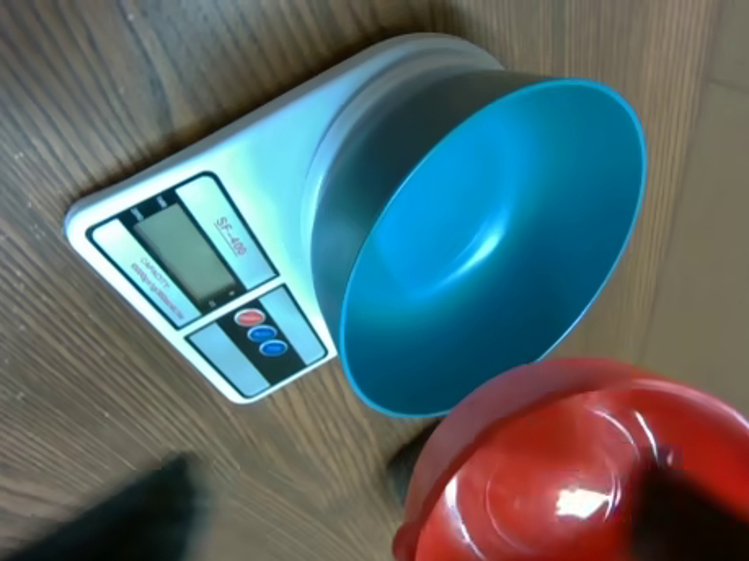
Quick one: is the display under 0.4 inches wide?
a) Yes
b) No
b)
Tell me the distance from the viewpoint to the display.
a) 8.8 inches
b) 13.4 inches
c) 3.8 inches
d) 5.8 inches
a)
